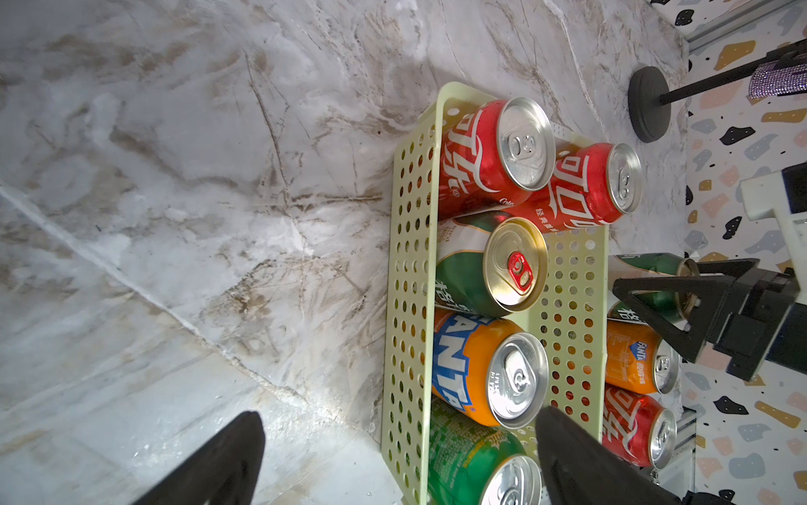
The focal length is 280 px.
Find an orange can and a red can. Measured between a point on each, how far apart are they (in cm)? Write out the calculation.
Orange can: at (643, 365), depth: about 26.6 cm
Red can: at (640, 430), depth: about 26.7 cm
Difference across the image: about 5.8 cm
Depth difference = 26.7 - 26.6 = 0.1 cm
Distance = sqrt(difference across the image^2 + depth difference^2) = sqrt(5.8^2 + 0.1^2) = 5.8 cm
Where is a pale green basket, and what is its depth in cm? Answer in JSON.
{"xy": [564, 320], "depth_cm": 30.3}
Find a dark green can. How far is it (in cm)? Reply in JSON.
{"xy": [483, 470], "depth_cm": 16.7}
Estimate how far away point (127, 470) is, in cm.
17.5
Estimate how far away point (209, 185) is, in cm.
19.3
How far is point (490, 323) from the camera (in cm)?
17.8
